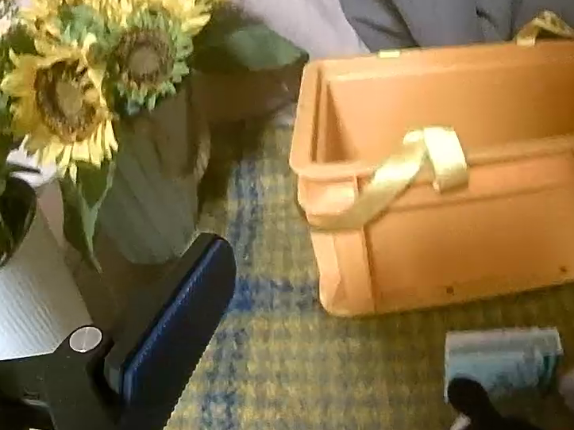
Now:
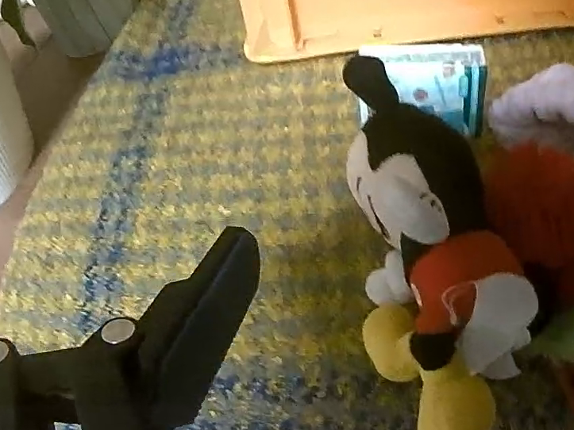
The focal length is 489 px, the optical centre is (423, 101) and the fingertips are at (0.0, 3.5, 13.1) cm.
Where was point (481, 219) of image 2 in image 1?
out of view
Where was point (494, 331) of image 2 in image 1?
out of view
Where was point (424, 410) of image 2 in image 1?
out of view
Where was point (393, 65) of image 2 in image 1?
[479, 356]
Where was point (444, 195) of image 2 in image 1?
out of view
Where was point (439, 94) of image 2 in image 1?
[519, 375]
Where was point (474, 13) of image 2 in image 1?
[540, 267]
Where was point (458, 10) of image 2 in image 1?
[525, 266]
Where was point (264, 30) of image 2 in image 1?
[342, 285]
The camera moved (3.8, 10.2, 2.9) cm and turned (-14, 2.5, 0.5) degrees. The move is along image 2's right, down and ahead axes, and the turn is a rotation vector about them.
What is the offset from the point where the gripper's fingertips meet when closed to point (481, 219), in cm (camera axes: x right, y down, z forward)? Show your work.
Match in image 1: out of view, so can't triangulate
Estimated depth ≈ 17.3 cm
Right of the camera = (x - centre x) × depth / focal length = (481 - 423) × 17.3 / 489 = 2.1 cm
Down from the camera = (y - centre y) × depth / focal length = (219 - 101) × 17.3 / 489 = 4.2 cm
Offset = (right, down, depth) - fingertips = (2.1, 4.2, 17.3) - (0.0, 3.5, 13.1) = (2.1, 0.7, 4.2) cm
Would the fingertips close on that exact spot? no
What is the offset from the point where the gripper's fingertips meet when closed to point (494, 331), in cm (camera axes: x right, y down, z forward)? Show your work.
Match in image 1: out of view, so can't triangulate
Estimated depth ≈ 14.6 cm
Right of the camera ≈ 2.3 cm
Down from the camera ≈ 7.5 cm
Offset = (right, down, depth) - fingertips = (2.3, 7.5, 14.6) - (0.0, 3.5, 13.1) = (2.3, 4.0, 1.5) cm
Would the fingertips close on that exact spot? no
